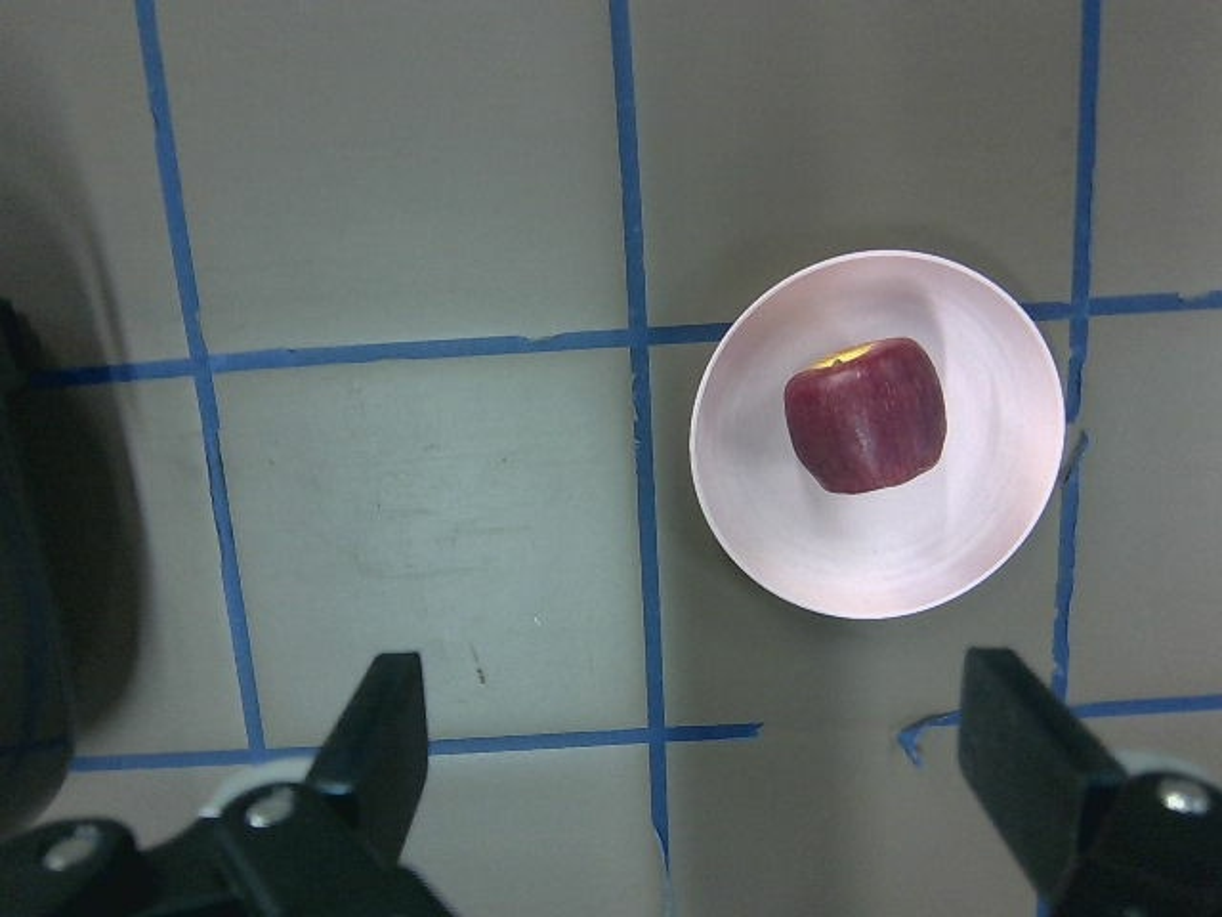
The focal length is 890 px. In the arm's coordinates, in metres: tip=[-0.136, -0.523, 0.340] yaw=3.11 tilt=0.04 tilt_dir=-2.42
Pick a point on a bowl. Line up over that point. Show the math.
Bowl: pixel (888, 553)
Spot straight below the gripper: (644, 415)
Gap right in the picture ≈ 0.137 m
Gap up in the picture ≈ -0.080 m
Picture right, in the arm's axes = (cos(yaw), sin(yaw)) = (cos(3.11), sin(3.11)) = (-1.000, 0.032)
Picture up, in the arm's axes = (-sin(yaw), cos(yaw)) = (-0.032, -1.000)
Move = gap right × picture right + gap up × picture up = 0.137 × (-1.000, 0.032) + (-0.080) × (-0.032, -1.000) = (-0.134, 0.084) m
New position = tip + move = (-0.136, -0.523) + (-0.134, 0.084) = (-0.270, -0.439) m
Length of the move = √((-0.134)² + 0.084²) = 0.158 m
Lined up before the move (within 0.02 m)? 0.158 ≥ 0.02, so no
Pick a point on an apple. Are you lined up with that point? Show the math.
Apple: pixel (863, 409)
Spot straight below the gripper: (644, 415)
Gap right in the picture ≈ 0.099 m
Gap up in the picture ≈ 0.012 m
Picture right, in the arm's axes = (cos(yaw), sin(yaw)) = (cos(3.11), sin(3.11)) = (-1.000, 0.032)
Picture up, in the arm's axes = (-sin(yaw), cos(yaw)) = (-0.032, -1.000)
Move = gap right × picture right + gap up × picture up = 0.099 × (-1.000, 0.032) + 0.012 × (-0.032, -1.000) = (-0.099, -0.009) m
New position = tip + move = (-0.136, -0.523) + (-0.099, -0.009) = (-0.235, -0.532) m
Length of the move = √((-0.099)² + (-0.009)²) = 0.099 m
Lined up (within 0.02 m)? 0.099 ≥ 0.02, so no
